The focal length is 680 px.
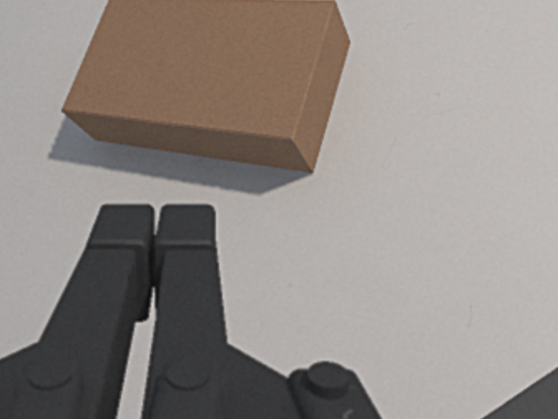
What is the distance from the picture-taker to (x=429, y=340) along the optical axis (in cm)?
24.6

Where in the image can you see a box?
[213,77]

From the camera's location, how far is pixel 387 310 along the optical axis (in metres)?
0.254

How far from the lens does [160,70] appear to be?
0.286 metres

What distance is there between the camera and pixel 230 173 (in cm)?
29.5

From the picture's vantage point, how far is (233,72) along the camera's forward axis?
274mm

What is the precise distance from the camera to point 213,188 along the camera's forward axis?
0.966 feet

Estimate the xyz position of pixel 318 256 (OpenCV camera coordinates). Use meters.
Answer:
(0.015, 0.018, 0.269)

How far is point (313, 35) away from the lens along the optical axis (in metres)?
0.269

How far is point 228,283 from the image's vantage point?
0.906 feet
